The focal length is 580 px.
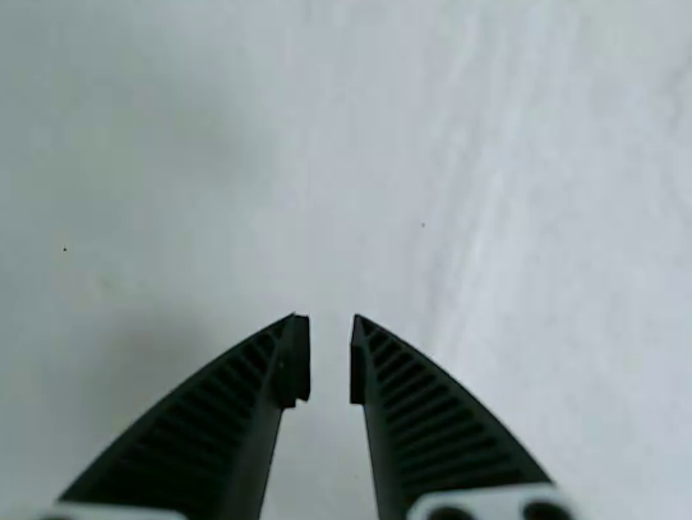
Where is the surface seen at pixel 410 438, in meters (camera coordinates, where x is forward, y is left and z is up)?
(0.094, -0.010, -0.029)

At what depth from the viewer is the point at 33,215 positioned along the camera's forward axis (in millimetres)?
186

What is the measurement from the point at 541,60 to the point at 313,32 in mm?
65

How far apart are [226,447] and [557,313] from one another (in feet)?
0.389

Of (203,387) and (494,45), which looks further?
(494,45)

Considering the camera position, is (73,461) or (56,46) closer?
(56,46)

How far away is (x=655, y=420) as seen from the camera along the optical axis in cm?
18.1

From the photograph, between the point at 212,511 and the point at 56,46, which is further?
the point at 56,46

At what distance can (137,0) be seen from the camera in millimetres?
168

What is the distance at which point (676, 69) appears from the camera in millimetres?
158

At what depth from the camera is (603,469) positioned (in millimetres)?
187

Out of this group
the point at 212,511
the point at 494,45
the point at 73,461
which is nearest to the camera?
the point at 212,511

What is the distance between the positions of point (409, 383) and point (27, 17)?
15.8cm

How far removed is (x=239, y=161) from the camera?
17.6 centimetres

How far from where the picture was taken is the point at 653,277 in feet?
0.563

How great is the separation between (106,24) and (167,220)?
61mm

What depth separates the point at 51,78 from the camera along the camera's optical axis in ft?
0.576

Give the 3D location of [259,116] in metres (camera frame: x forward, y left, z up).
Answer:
(0.172, 0.026, 0.043)

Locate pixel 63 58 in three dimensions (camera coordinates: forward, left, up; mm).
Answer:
(174, 86, 61)

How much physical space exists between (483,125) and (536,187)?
0.024m

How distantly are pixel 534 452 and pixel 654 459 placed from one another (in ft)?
0.120

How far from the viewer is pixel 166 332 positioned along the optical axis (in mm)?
191

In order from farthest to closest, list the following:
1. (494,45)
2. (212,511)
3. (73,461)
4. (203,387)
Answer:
1. (73,461)
2. (494,45)
3. (203,387)
4. (212,511)
